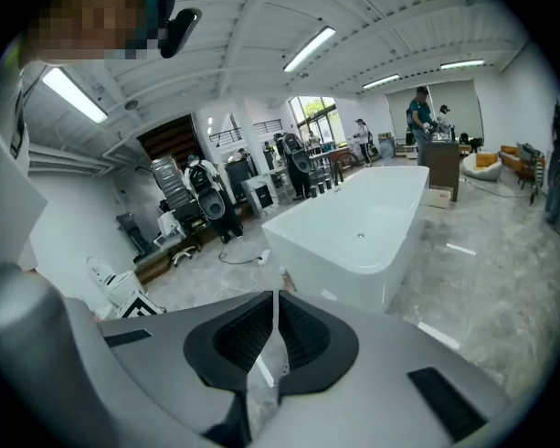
### The tub @ column 362, row 230 — depth?
a. 2.0 ft
b. 4.1 ft
b.

### At what distance from the camera does pixel column 285, row 171 appear?
a. 14.5 ft
b. 35.0 ft
c. 22.5 ft
d. 9.3 ft
d.

### distance from camera to pixel column 263, row 192?
a. 18.7 ft
b. 8.9 ft
c. 27.1 ft
d. 12.9 ft
b.

### Tell me the distance from the camera to pixel column 298, row 252.
a. 4.5 ft
b. 2.2 ft
c. 1.0 ft
b.

### I need to know if pixel column 185, row 294 is closer than 10 ft to the camera.
a. No
b. Yes
b.

### What's the 3D distance the tub @ column 362, row 230 to pixel column 285, row 171?
a. 6.9 ft
b. 4.4 ft
a.

### camera to pixel column 174, row 112 distance pls
a. 3.6 ft
b. 2.1 ft
c. 6.1 ft
d. 10.6 ft
c.

### Does pixel column 224, row 227 appear deeper in the image than pixel column 264, row 197?
a. No
b. Yes
a.

